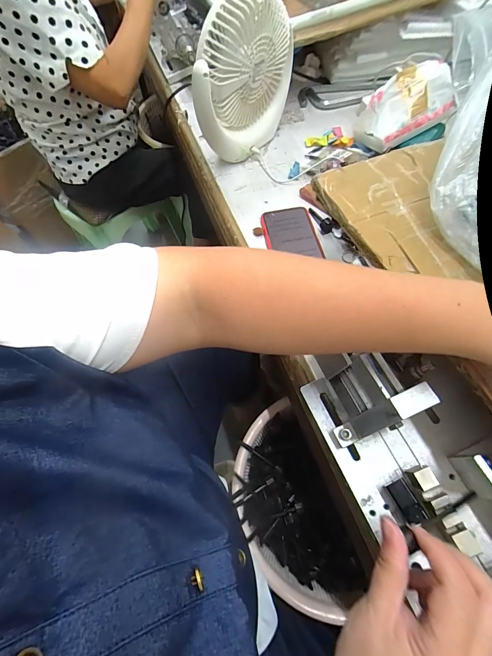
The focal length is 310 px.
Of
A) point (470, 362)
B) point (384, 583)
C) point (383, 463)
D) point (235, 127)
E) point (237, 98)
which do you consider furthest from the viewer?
point (235, 127)

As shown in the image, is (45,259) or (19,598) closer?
(19,598)

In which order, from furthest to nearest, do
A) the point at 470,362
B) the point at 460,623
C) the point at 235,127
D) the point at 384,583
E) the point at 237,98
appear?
the point at 235,127 → the point at 237,98 → the point at 470,362 → the point at 384,583 → the point at 460,623

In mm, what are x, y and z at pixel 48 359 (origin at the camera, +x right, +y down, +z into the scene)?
(-111, 18, 174)

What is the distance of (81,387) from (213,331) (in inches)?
3.98

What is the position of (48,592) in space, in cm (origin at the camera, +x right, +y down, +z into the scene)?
(-9.4, 12.6, 14.7)

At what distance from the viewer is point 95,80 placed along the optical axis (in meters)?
0.58

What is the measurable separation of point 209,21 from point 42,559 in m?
0.59

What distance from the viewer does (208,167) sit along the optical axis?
0.57 metres

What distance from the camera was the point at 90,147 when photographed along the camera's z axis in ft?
2.47

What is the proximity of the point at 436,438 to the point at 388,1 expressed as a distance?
0.74 meters

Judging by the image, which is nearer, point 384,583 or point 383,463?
point 384,583

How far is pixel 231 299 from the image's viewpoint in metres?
0.23

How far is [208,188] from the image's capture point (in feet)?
1.84

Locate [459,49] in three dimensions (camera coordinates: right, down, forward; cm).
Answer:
(39.0, -50.8, 56.3)

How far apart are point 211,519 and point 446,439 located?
245mm

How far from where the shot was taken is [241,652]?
0.18 meters

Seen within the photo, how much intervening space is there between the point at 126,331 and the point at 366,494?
0.28 meters

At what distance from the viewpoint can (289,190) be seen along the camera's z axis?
1.764ft

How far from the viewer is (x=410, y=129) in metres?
0.53

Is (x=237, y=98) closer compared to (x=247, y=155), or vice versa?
(x=237, y=98)

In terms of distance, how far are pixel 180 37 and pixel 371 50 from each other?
0.40 metres

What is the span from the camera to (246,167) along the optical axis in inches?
22.38
